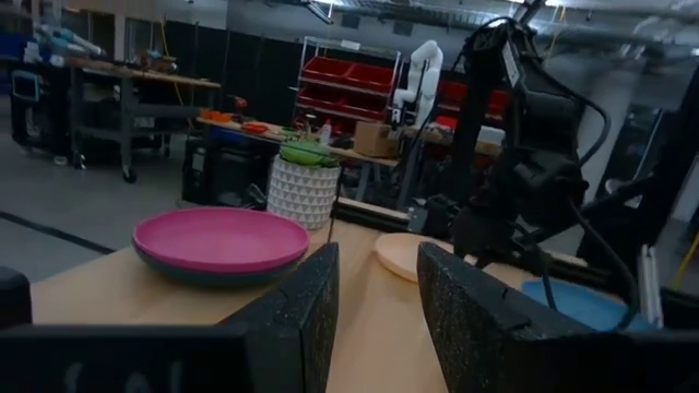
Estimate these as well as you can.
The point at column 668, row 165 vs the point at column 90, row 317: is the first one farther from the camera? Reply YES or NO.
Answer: YES
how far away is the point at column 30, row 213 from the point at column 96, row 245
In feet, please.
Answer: 2.3 ft
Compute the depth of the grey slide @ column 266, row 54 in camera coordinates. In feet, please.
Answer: No grey slide in view, so I can't say.
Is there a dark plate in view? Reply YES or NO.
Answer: YES
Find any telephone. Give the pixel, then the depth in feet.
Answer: I don't see any telephone in this image.
